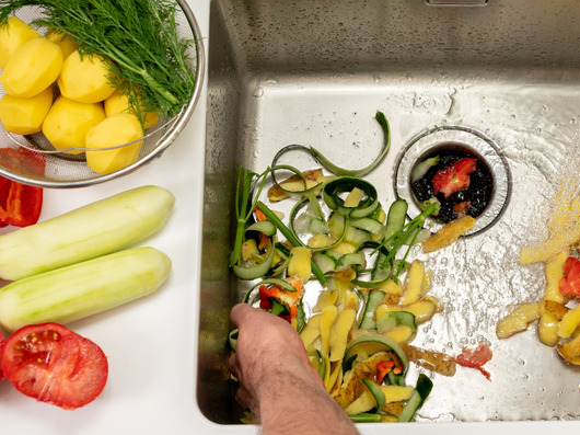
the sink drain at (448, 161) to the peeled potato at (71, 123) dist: 36.8 cm
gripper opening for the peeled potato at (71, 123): 5.0 cm
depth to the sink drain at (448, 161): 94.2 cm
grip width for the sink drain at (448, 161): 11.8 cm
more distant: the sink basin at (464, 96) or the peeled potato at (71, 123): the sink basin
